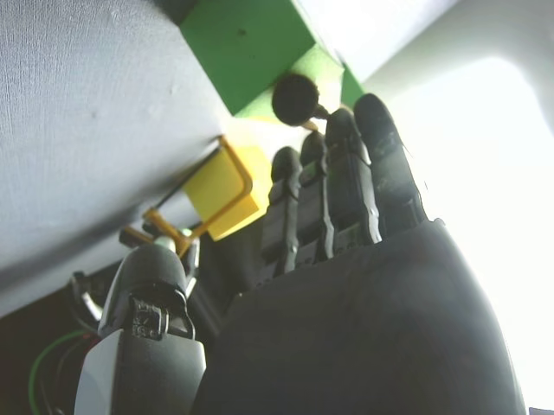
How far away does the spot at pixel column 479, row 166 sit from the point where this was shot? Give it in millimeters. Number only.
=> 636
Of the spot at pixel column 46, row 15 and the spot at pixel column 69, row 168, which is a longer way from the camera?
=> spot at pixel column 69, row 168
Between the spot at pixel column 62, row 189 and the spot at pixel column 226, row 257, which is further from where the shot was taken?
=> spot at pixel column 226, row 257
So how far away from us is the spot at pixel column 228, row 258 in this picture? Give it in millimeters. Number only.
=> 995
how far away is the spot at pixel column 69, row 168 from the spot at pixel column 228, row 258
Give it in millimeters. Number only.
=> 780
